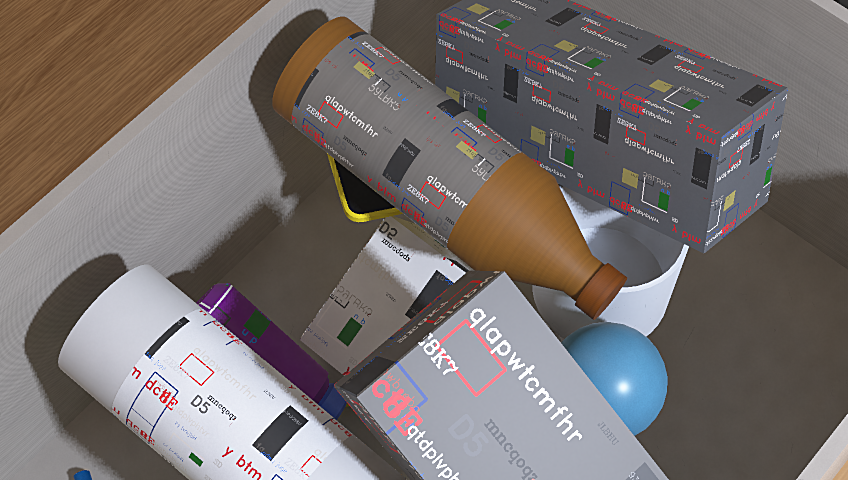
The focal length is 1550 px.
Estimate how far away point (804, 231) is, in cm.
105.7
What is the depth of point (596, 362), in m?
0.84
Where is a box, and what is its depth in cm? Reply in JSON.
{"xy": [617, 111], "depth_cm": 83.9}
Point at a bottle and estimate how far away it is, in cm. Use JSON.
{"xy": [439, 164], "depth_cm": 84.3}
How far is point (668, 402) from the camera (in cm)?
100.3
